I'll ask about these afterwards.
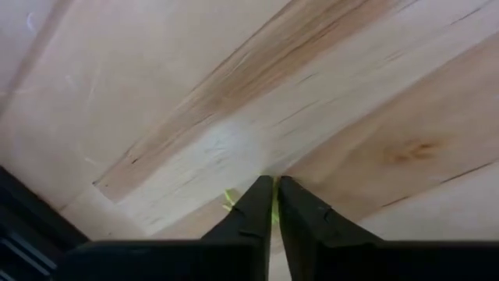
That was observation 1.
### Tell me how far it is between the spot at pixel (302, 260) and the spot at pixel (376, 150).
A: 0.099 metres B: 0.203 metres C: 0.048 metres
C

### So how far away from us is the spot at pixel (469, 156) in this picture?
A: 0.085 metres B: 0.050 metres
A

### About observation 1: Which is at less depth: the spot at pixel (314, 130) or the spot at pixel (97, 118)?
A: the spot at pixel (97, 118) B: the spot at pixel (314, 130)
B

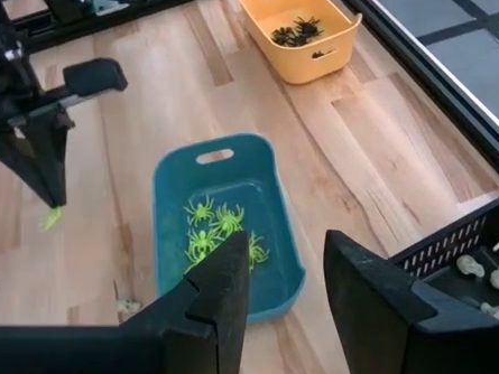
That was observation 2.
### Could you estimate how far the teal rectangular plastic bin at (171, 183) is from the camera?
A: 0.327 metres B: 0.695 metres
A

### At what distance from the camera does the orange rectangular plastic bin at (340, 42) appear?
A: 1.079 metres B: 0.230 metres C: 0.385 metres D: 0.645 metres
C

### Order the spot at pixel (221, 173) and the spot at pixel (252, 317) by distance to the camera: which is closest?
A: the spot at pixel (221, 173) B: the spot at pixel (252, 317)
B

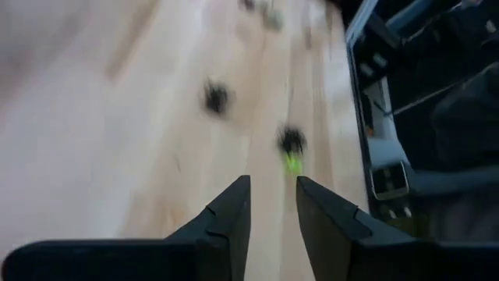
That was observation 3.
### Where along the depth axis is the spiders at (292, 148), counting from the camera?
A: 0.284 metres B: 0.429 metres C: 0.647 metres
A

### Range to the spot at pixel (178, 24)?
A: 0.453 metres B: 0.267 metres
B

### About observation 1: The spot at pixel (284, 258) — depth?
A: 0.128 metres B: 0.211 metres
A

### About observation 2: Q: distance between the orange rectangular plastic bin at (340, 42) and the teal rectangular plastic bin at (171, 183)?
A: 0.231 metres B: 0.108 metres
A

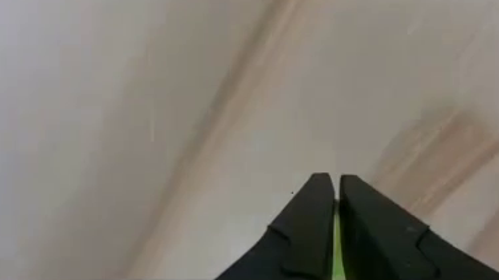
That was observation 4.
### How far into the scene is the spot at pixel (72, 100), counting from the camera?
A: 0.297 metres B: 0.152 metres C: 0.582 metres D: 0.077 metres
B

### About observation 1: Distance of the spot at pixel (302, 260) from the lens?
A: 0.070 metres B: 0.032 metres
A

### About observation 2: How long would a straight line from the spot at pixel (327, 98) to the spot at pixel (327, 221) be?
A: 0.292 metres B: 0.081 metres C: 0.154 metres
C

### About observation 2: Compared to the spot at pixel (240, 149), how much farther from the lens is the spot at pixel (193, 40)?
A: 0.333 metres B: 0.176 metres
B

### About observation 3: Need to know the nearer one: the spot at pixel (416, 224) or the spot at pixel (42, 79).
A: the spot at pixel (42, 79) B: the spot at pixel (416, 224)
A

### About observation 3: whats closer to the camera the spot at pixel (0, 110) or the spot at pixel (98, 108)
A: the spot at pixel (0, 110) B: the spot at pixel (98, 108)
A

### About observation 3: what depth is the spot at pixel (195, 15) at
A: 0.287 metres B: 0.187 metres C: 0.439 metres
A

